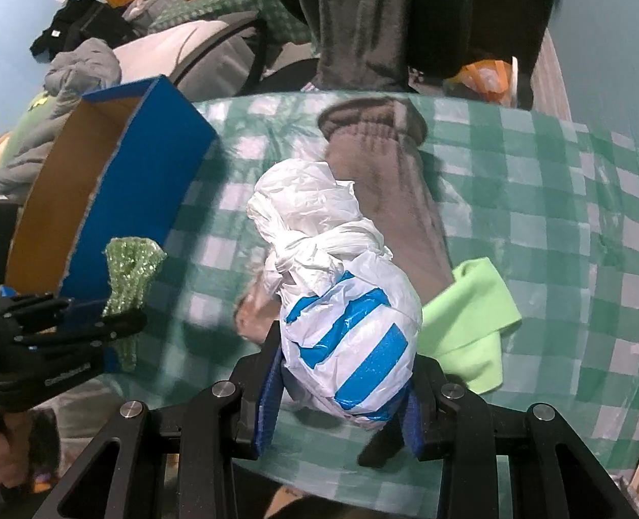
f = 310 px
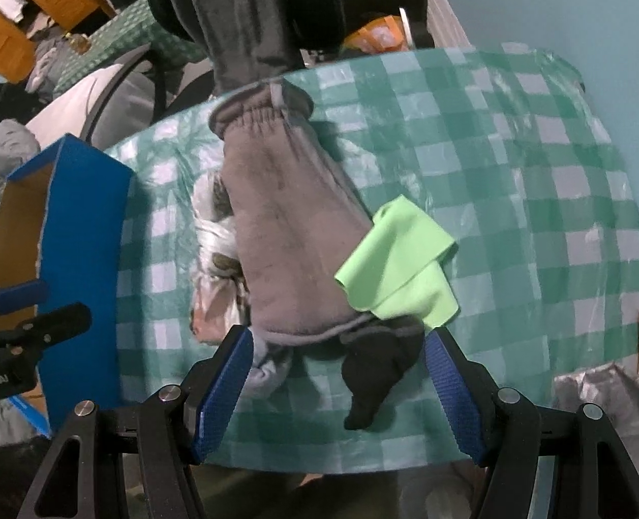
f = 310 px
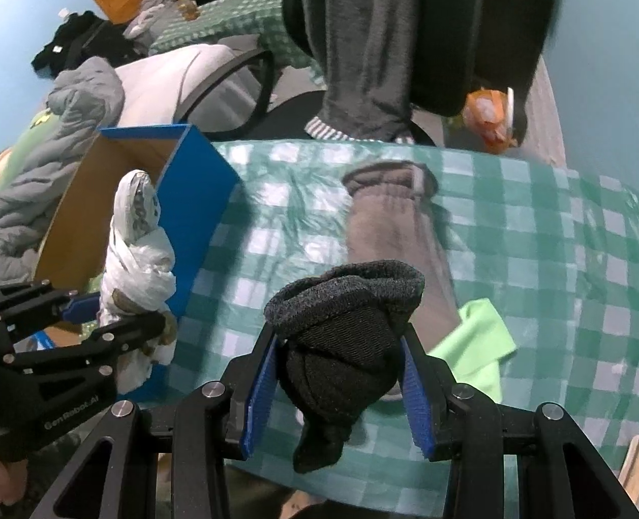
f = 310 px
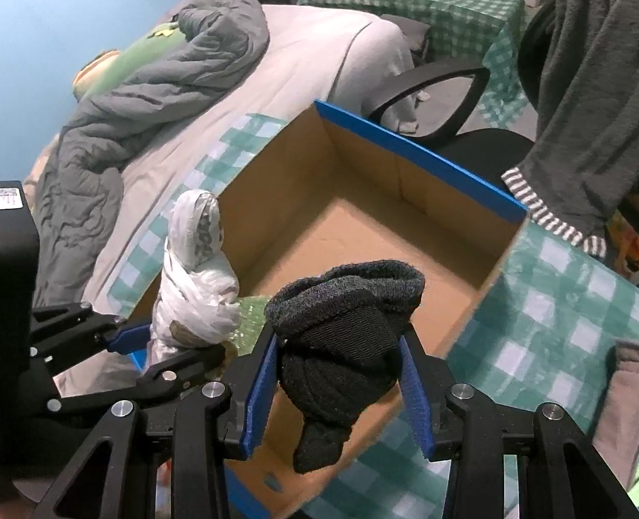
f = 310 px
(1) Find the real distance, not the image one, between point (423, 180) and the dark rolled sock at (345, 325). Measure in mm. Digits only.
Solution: 202
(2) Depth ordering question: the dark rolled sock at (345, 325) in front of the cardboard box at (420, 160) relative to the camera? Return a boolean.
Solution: True
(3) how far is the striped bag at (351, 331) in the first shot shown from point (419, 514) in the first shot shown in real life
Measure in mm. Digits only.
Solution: 221
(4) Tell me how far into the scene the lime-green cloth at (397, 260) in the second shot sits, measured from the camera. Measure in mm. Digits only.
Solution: 216
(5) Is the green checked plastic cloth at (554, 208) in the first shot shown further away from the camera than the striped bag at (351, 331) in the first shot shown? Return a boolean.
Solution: True
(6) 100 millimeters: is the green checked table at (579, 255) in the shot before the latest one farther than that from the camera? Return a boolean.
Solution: True
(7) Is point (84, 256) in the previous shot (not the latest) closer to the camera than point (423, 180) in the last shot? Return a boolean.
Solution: False
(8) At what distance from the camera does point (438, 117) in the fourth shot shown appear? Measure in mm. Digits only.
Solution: 1178
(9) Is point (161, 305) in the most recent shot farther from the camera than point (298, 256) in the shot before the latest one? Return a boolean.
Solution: False
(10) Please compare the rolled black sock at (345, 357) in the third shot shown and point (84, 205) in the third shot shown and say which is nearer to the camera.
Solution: rolled black sock at (345, 357) in the third shot shown
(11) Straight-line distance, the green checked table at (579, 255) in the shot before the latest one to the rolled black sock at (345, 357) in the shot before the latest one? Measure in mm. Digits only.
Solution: 299
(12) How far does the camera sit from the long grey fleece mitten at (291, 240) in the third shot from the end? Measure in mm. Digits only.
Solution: 214
